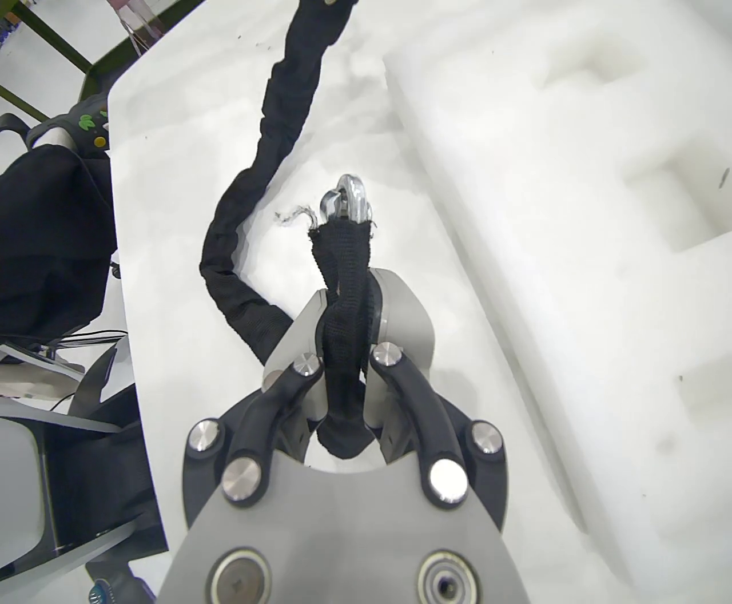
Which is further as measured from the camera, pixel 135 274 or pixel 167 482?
pixel 135 274

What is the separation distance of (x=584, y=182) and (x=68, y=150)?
73.4cm

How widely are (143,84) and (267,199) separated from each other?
13.19 inches

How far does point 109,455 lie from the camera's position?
1.617 feet

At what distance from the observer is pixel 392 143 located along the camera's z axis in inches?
8.17

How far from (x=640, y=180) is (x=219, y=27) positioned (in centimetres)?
47.7

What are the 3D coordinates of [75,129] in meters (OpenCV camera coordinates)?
(-0.561, -0.331, 0.502)

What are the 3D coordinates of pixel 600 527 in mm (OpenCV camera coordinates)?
(98, 93, 96)

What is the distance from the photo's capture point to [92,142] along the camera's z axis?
53.1 cm

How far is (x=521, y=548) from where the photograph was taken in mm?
132

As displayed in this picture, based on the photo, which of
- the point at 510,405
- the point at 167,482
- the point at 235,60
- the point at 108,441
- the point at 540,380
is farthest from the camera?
the point at 108,441

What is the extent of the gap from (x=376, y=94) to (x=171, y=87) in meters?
0.293

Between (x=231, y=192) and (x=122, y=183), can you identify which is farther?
(x=122, y=183)

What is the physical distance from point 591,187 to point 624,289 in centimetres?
5.3

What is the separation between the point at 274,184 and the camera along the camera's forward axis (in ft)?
0.776

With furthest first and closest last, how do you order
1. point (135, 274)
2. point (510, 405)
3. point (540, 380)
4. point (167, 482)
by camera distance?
point (135, 274) > point (167, 482) > point (510, 405) > point (540, 380)

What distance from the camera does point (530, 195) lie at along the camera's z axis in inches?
5.30

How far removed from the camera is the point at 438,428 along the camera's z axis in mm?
65

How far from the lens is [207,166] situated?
0.272 m

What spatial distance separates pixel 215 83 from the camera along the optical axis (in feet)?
0.983

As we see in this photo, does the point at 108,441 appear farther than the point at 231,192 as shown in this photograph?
Yes

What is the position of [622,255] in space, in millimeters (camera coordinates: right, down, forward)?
(125, -18, 118)

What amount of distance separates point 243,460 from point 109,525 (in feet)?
2.143
